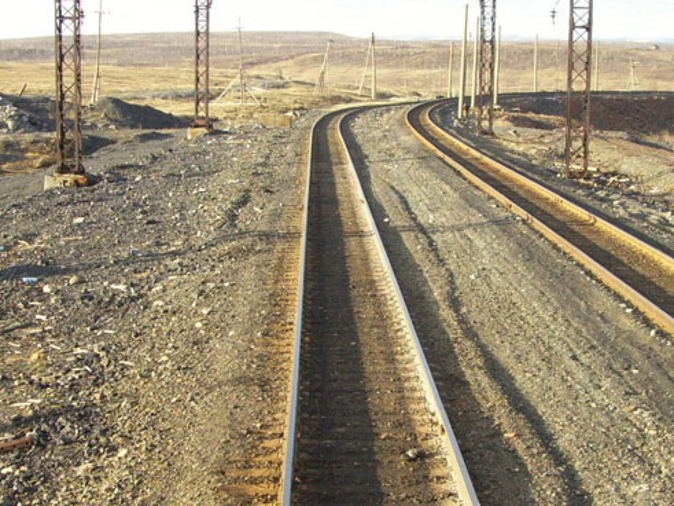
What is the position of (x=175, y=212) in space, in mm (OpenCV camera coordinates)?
(-3441, -852, 23688)

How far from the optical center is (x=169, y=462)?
8722 mm

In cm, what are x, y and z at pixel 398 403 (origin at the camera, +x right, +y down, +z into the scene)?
(57, 138, 985)

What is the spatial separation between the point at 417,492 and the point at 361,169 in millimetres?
22846

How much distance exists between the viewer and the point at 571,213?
71.9 ft

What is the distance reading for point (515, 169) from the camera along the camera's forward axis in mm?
30560

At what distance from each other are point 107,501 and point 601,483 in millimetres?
3713

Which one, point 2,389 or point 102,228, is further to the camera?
point 102,228

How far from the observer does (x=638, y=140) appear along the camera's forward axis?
50479 mm

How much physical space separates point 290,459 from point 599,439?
2726 mm

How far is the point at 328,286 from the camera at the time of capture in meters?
14.9

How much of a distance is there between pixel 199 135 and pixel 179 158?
34.0 feet

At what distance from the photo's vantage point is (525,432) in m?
9.09

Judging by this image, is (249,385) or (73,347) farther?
(73,347)

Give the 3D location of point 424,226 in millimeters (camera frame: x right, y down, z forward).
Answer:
(1650, -499, 20168)

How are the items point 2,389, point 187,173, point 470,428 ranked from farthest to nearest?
1. point 187,173
2. point 2,389
3. point 470,428

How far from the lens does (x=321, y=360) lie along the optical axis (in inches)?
443

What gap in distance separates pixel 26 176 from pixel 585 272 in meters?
26.8

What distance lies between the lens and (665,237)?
19.4m

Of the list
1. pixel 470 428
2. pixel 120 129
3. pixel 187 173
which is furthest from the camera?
pixel 120 129

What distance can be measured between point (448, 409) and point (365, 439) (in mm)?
1052

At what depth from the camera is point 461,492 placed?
7580 mm

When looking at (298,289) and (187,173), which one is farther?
(187,173)
